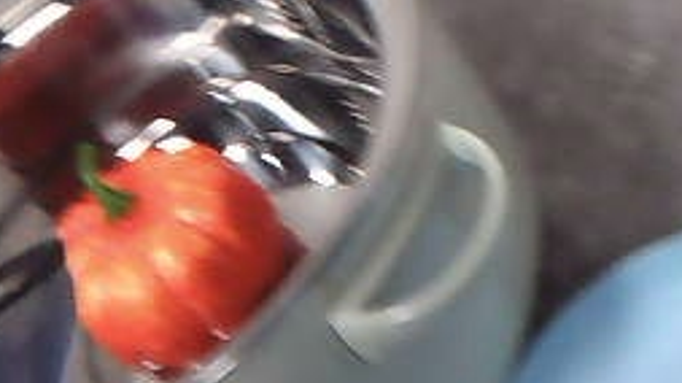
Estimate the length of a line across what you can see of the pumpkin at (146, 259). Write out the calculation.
Actual size ≈ 7.3 cm
Opposite edges: (87, 329), (229, 163)
Size in the image = √((229 - 87)² + (329 - 163)²) = 218 px
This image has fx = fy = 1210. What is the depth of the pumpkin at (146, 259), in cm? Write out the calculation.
Distance = focal length × actual size / size in the image = 1210 × 7.3 / 218 = 40.5 cm
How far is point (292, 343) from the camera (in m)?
0.345
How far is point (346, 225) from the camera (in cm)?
34.9
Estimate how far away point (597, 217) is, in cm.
47.8
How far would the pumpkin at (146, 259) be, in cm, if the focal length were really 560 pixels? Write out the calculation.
Distance = focal length × actual size / size in the image = 560 × 7.3 / 218 = 18.8 cm
